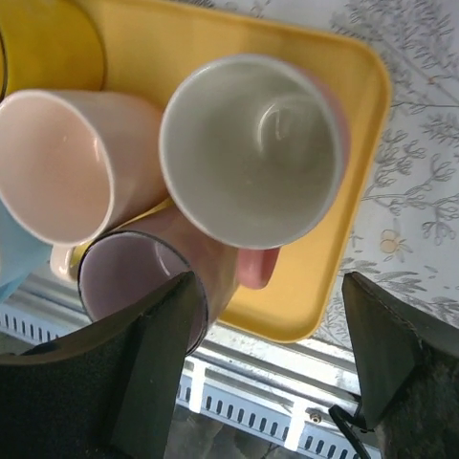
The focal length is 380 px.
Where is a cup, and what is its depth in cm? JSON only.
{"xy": [253, 136], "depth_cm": 23.5}
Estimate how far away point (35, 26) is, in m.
0.213
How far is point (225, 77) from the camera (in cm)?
16.5
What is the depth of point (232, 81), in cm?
17.5
